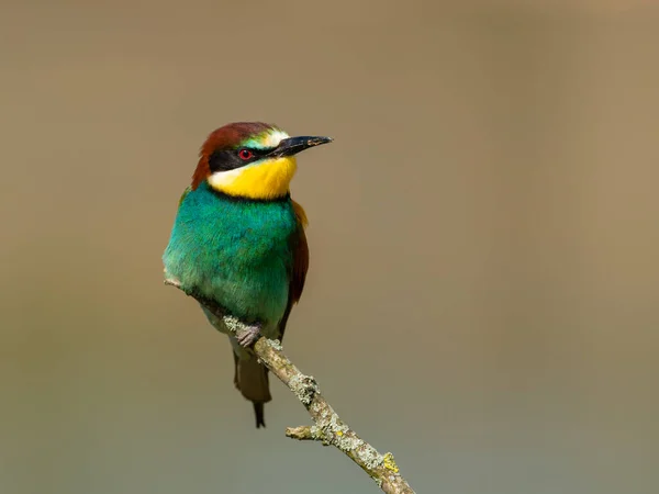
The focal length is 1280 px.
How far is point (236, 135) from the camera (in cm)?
68.3
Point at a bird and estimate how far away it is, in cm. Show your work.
Location: (244, 240)
Opposite edges: (244, 122), (257, 427)
Apparent span = sqrt((257 - 244)^2 + (427 - 122)^2) = 305 px
True span: about 16.5 cm
Distance = focal length * true span / apparent span = 1280 * 16.5 / 305 = 69.2 cm
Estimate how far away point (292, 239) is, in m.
0.705
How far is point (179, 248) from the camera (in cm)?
69.2
